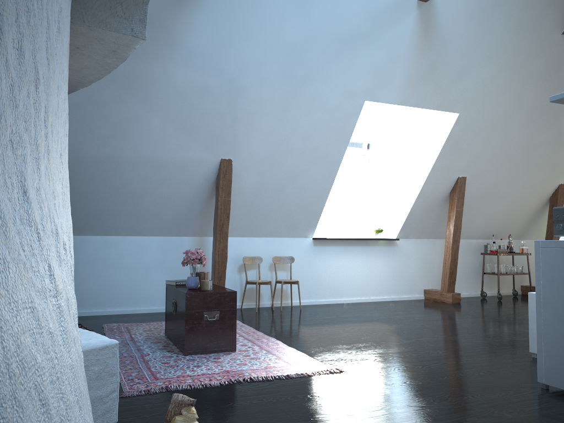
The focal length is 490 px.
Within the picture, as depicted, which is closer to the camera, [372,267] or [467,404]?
[467,404]

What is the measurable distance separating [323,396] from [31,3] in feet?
8.76

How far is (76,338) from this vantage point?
2.19 ft

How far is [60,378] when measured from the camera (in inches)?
20.3

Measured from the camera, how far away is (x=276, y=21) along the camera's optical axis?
4932mm

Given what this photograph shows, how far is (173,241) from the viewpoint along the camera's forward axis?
6257 mm

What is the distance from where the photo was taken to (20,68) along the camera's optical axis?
57 cm

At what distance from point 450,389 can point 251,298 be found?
12.8ft

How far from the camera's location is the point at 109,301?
5924 millimetres

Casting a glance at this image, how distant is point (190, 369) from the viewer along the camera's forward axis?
134 inches

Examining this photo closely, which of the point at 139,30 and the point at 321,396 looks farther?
the point at 321,396

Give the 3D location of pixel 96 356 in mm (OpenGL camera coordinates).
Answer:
(-448, -351, -1181)

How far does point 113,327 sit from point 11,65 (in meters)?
4.83

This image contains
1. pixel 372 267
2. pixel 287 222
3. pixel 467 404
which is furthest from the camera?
pixel 372 267

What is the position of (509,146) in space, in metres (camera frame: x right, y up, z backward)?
(3.28, 0.94, -7.06)

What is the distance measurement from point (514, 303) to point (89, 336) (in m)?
7.28

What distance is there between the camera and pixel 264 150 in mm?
5853

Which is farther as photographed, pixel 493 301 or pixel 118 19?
pixel 493 301

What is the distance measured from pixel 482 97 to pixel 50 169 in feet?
21.4

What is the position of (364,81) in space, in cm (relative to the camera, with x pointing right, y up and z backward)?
(96, 151, -567)

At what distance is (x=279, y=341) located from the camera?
435 centimetres

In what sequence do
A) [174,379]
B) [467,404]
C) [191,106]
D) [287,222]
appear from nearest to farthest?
1. [467,404]
2. [174,379]
3. [191,106]
4. [287,222]

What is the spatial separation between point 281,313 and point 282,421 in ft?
12.1
